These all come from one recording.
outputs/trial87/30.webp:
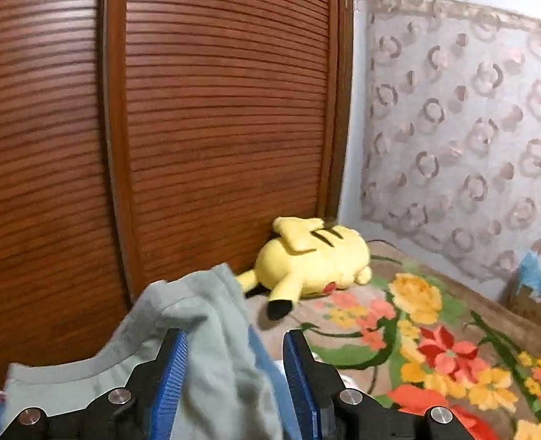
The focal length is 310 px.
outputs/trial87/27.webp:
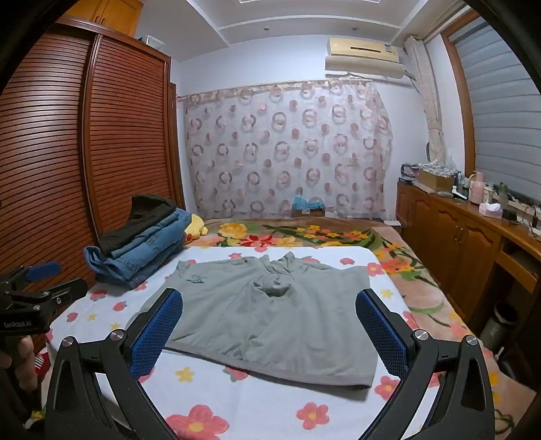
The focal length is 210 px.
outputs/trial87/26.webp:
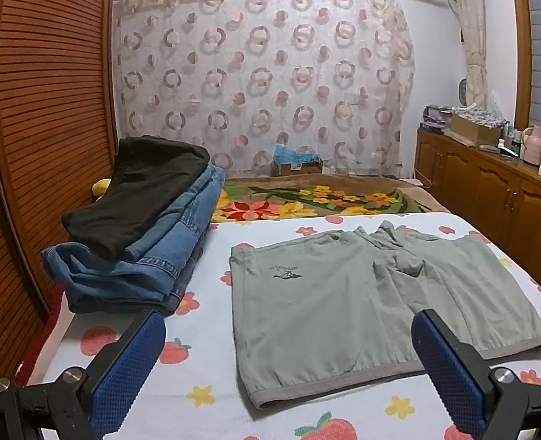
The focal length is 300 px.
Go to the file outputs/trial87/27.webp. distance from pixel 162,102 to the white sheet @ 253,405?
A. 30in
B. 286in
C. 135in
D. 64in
D
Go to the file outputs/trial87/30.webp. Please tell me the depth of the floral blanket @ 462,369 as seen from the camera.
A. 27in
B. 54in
A
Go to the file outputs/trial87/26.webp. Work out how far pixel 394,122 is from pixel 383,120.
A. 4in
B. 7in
A
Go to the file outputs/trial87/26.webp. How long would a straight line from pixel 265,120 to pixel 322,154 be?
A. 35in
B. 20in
B
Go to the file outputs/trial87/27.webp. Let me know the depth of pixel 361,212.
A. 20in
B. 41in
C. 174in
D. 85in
D
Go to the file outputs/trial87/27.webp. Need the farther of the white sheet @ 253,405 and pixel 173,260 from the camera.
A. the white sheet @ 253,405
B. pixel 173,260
B
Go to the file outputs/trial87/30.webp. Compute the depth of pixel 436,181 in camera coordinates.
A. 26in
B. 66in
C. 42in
B
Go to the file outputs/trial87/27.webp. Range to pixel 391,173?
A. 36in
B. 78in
B
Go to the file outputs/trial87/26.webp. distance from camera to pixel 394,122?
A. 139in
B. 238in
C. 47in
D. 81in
D
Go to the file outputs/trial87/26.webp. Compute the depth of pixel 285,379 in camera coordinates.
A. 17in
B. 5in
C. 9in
C
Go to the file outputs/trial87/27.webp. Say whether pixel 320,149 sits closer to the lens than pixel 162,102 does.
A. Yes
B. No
B
